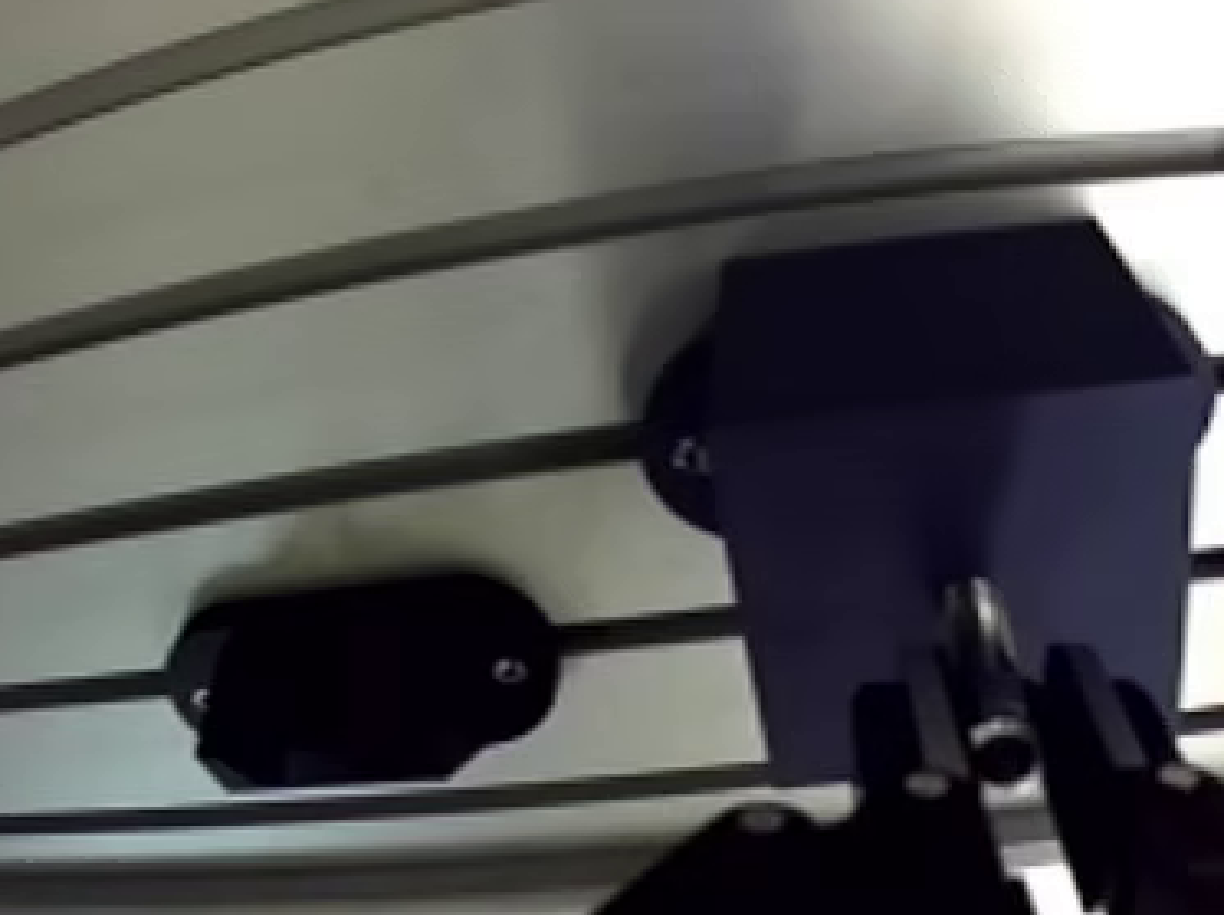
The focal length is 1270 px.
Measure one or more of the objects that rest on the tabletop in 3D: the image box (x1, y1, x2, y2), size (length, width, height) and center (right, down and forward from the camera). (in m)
- black plastic part: [164, 574, 561, 790]; [0.102, 0.039, 0.039]; [-0.064, 0.055, 0.287] m

